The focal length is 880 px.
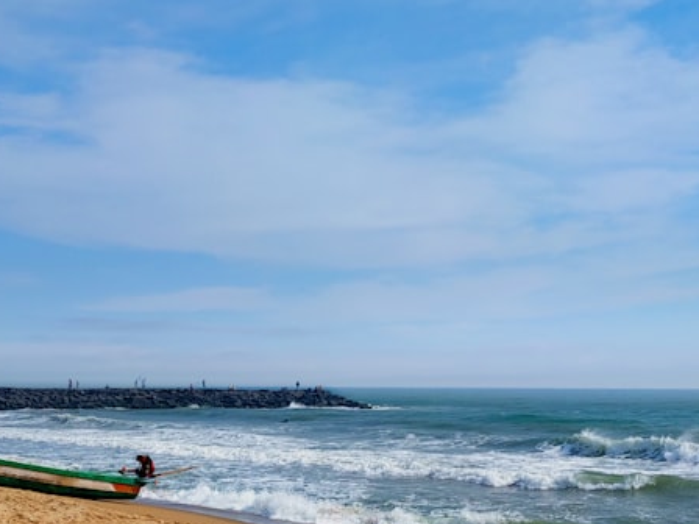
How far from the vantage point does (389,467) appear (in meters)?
28.9

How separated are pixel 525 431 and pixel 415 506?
32667mm

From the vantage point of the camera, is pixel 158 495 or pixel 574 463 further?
pixel 574 463

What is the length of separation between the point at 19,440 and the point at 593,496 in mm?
26446

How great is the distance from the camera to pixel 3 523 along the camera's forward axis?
1282 cm

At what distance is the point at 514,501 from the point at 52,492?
11.2m

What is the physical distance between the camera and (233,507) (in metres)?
19.8

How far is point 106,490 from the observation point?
18.7 m

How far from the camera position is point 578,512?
2041cm

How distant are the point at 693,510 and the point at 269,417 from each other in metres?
57.3

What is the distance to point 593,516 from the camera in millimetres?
19764

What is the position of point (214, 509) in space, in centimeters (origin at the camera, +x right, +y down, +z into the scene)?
(-311, 571, 1955)

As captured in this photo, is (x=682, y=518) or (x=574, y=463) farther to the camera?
(x=574, y=463)

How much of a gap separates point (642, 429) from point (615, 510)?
3594cm

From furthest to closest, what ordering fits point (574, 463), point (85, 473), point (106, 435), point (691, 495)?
point (106, 435) → point (574, 463) → point (691, 495) → point (85, 473)

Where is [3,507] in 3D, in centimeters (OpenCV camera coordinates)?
(-608, 435, 1455)

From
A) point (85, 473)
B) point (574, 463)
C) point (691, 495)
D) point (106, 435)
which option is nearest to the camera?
point (85, 473)

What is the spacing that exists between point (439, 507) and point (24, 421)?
47.5 meters

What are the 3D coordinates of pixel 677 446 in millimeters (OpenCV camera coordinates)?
(13517, 7869, 38212)

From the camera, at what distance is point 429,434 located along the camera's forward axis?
48326 mm

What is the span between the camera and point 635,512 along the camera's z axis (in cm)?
2055

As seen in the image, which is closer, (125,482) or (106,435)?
(125,482)

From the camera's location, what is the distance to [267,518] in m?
18.8
